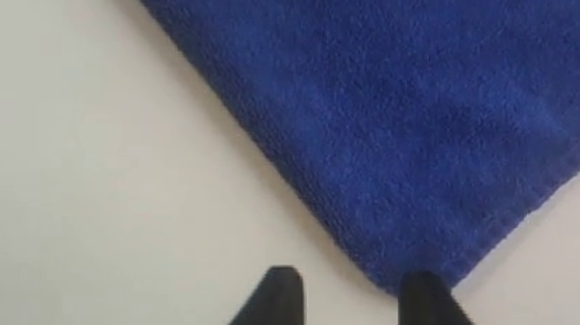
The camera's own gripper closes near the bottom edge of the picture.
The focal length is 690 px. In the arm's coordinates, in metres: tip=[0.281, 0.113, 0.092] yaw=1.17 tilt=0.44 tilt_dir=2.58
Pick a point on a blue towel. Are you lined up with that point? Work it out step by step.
Blue towel: at (432, 17)
Going straight down, the gripper lands at: (322, 270)
Offset right in the picture ≈ 0.031 m
Offset up in the picture ≈ 0.077 m
Picture right, in the arm's axes = (cos(yaw), sin(yaw)) = (cos(1.17), sin(1.17)) = (0.390, 0.921)
Picture up, in the arm's axes = (-sin(yaw), cos(yaw)) = (-0.921, 0.390)
Move = offset right * picture right + offset up * picture up = 0.031 * (0.390, 0.921) + 0.077 * (-0.921, 0.390) = (-0.059, 0.059) m
New position = tip + move = (0.281, 0.113) + (-0.059, 0.059) = (0.222, 0.172) m
Length of the move = sqrt((-0.059)^2 + 0.059^2) = 0.083 m
Lined up (within 0.02 m)? 0.083 >= 0.02, so no
